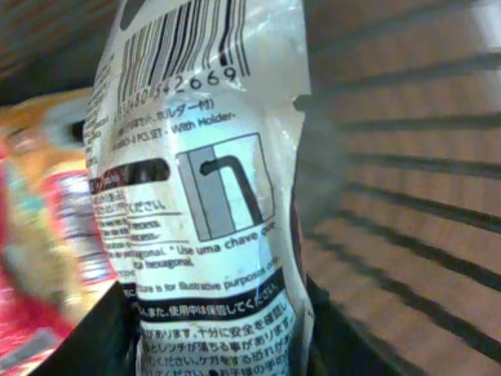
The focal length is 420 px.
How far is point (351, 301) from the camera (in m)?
0.27
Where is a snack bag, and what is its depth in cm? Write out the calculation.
Location: (31, 131)
Edges: (17, 106), (55, 303)
Size in pixels = √((55 − 17)² + (303 − 106)²) = 201 px
True size ≈ 13.7 cm
Distance from the camera = focal length × true size / size in pixels = 420 × 13.7 / 201 = 28.6 cm
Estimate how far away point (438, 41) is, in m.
0.23
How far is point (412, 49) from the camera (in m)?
0.25
